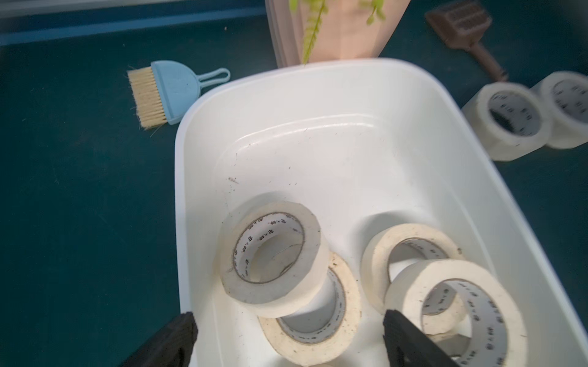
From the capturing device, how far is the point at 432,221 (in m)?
0.280

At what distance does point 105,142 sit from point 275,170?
0.252m

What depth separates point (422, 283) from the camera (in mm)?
195

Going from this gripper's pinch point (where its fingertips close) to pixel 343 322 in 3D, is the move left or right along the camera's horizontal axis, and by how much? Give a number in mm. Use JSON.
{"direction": "right", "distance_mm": 56}

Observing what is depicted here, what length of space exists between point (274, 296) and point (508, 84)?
45.6cm

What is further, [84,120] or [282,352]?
[84,120]

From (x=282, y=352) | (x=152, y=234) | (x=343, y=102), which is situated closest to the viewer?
(x=282, y=352)

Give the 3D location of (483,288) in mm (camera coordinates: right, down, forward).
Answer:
(184, 86, 196)

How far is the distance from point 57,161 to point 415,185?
1.675 feet

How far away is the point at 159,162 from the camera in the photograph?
0.295 metres

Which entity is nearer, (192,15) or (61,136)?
(61,136)

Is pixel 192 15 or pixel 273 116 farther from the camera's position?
pixel 192 15

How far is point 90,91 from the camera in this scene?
325 mm

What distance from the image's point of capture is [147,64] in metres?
0.344

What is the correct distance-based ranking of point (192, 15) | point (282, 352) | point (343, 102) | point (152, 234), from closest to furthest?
point (282, 352) < point (152, 234) < point (343, 102) < point (192, 15)

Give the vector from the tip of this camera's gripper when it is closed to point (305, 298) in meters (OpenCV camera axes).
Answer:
(0.013, 0.041, 0.093)

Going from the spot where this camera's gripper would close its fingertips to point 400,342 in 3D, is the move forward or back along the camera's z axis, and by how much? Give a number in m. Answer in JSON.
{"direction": "back", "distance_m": 0.019}

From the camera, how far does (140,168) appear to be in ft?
0.954

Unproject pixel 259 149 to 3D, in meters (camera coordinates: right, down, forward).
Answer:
(-0.047, -0.058, 0.302)

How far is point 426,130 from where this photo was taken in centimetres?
27.4

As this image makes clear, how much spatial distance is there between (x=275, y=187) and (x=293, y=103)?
111 millimetres

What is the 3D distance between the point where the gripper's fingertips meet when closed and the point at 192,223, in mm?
141

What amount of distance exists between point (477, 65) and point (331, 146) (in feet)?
1.054

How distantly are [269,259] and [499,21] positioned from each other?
1.984 feet

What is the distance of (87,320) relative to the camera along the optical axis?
236mm

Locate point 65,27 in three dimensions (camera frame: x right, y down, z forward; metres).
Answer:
(-0.382, -0.263, 0.349)

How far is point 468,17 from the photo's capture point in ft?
1.221
